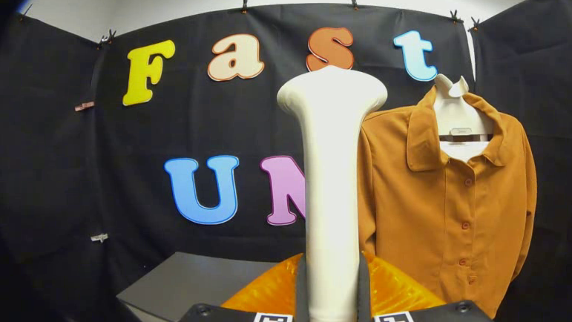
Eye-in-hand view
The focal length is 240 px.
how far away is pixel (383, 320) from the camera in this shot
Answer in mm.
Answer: 61 mm.
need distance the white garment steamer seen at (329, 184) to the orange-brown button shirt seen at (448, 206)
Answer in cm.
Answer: 36.2 cm.
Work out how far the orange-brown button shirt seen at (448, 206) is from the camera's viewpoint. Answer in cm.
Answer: 36.3 cm.
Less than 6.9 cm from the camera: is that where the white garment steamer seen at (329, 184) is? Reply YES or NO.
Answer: NO.
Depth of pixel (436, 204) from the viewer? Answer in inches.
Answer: 14.5 in.
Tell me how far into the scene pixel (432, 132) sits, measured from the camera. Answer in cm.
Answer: 35.1 cm.
